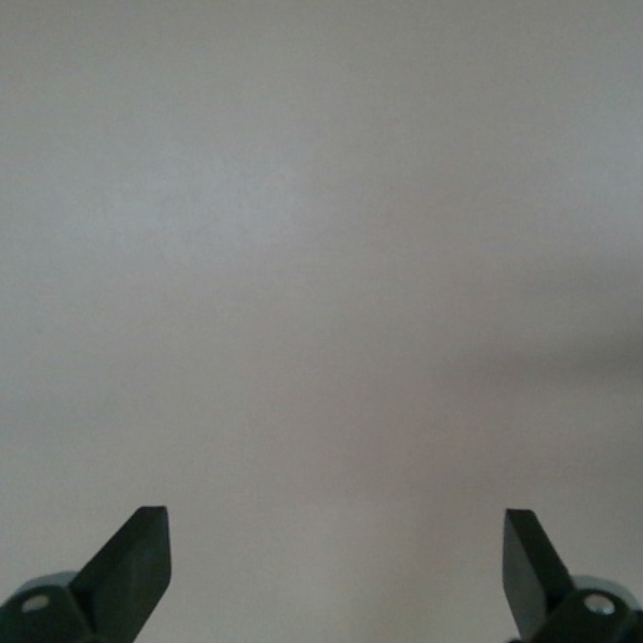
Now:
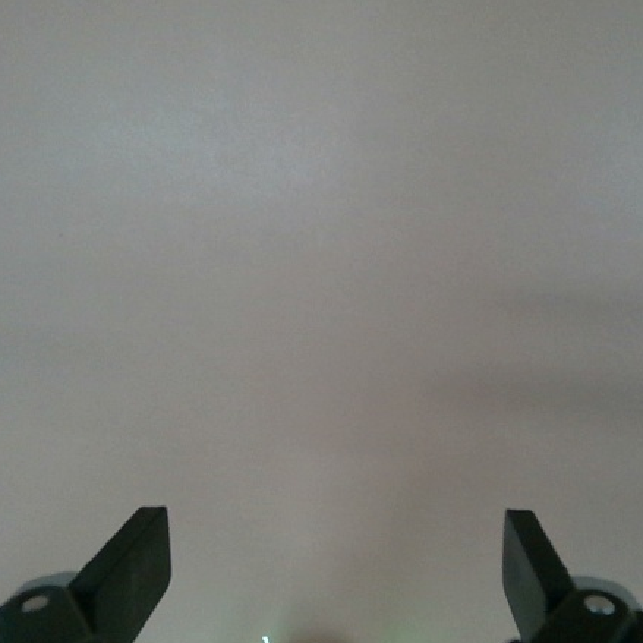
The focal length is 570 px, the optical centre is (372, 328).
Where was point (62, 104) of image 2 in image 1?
[23, 202]
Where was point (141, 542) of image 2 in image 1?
on the gripper
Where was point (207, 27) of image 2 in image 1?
[152, 107]
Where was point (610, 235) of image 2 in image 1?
[575, 247]
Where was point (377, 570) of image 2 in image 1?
[400, 613]
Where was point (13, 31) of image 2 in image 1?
out of view
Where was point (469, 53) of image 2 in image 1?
[409, 94]
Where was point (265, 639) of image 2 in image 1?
out of view
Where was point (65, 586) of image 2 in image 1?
on the gripper
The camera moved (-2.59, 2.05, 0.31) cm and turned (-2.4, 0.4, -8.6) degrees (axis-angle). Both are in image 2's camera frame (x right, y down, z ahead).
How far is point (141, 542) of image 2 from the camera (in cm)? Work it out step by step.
Same point in image 1: it moves with the camera, so can't triangulate
Depth by eye ~ 13.3 cm
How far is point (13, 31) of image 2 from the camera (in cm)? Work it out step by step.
Same point in image 1: out of view, so can't triangulate
Depth by eye ~ 58.4 cm
